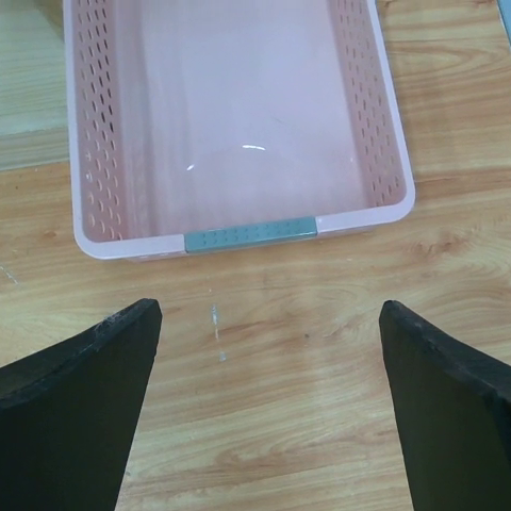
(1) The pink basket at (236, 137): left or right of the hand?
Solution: Easy: left.
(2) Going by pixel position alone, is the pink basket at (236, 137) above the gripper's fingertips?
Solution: Yes.
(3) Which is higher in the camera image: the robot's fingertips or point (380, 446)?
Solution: The robot's fingertips are higher in the camera image.
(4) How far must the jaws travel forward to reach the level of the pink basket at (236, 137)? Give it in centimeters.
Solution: Roughly 23.3 centimeters.
